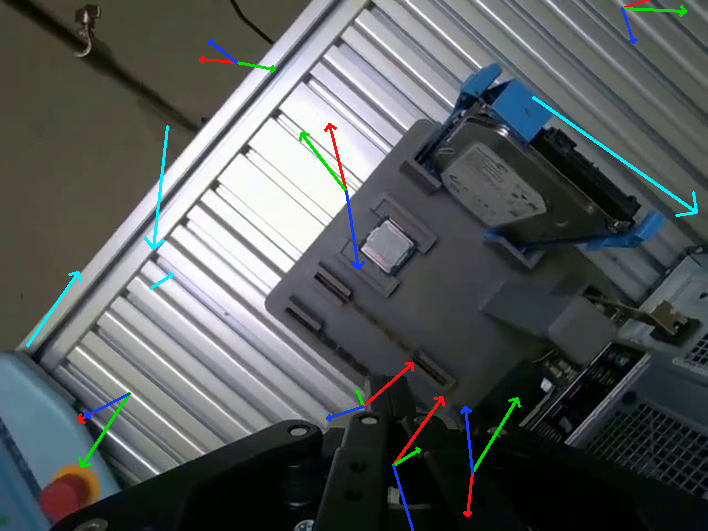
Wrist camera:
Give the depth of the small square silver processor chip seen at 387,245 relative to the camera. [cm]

34.8 cm

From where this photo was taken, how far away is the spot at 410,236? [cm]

34.9 cm

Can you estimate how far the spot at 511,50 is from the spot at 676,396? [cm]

28.7 cm

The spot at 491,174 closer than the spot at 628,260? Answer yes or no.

Yes

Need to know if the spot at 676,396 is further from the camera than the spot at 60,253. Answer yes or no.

No

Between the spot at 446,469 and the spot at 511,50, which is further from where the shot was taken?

The spot at 511,50

